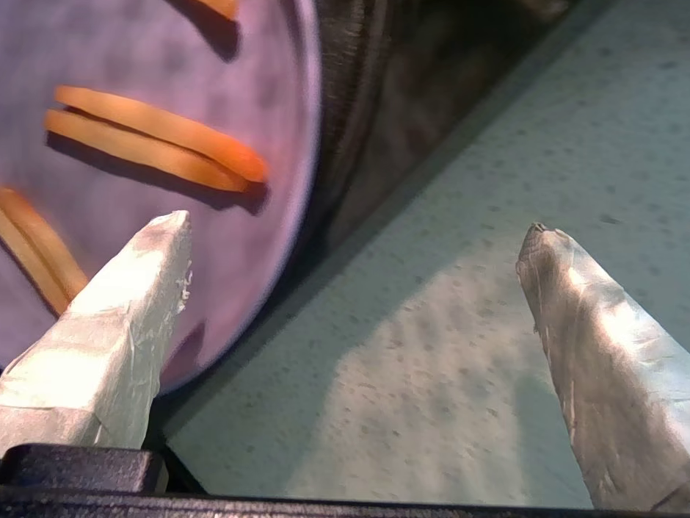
**Question:** Is the distance from the camera to the surface at <312, 317> greater than the distance to the surface at <103, 80>? True or false?
**Answer:** true

**Question:** From where this photo was taken, how far away is the surface at <652, 437>? I need it in cm.
**Answer:** It's roughly 7.7 cm from the lens.

**Question:** Quick one: depth of the surface at <553, 117>? I need it in cm.
**Answer:** It's about 17.6 cm away.

**Question:** Estimate the true distance between the surface at <553, 117> and the surface at <445, 186>. I need it in cm.
**Answer:** 4.6 cm

